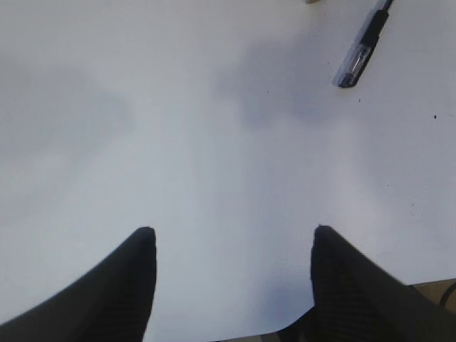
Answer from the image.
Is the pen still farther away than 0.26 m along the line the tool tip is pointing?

Nope

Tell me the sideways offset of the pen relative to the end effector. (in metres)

right: 0.103

